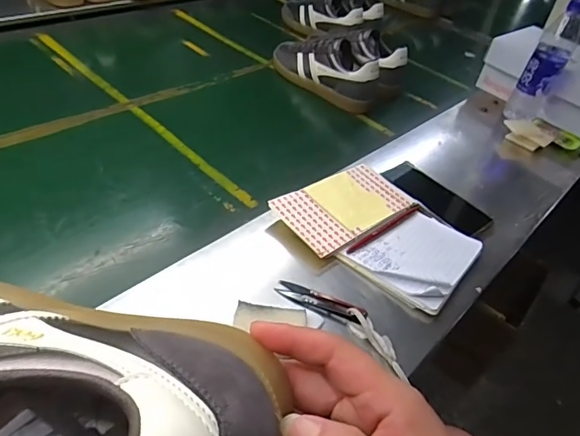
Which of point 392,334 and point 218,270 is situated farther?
point 218,270

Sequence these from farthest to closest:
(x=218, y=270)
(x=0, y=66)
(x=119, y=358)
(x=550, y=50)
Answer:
(x=0, y=66) → (x=550, y=50) → (x=218, y=270) → (x=119, y=358)

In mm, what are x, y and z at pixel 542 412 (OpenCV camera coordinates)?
(662, 509, 1182)

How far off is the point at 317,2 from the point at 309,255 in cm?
82.2

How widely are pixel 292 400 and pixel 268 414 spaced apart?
31mm

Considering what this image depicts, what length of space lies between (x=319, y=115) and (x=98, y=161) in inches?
17.99

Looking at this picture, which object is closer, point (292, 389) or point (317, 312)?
point (292, 389)

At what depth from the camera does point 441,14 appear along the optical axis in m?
1.438

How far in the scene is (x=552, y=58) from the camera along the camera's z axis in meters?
0.820

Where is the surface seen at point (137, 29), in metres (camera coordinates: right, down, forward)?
(-0.385, -0.476, 1.139)

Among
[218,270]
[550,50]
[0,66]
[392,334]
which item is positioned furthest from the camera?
[0,66]

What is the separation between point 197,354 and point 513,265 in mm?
1170

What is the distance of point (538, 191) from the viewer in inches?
28.71

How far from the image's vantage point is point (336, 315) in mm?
490

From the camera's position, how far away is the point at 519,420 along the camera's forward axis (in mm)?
1182

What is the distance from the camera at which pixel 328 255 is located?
542mm

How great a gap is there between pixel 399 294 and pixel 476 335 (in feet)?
2.736

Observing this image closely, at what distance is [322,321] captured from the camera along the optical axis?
47.5 centimetres

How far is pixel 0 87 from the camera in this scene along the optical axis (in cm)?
97.8

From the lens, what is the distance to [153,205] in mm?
627

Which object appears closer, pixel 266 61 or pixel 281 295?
pixel 281 295

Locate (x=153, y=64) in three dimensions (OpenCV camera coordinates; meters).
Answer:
(-0.354, -0.400, 1.175)

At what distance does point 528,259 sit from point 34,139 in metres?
1.102
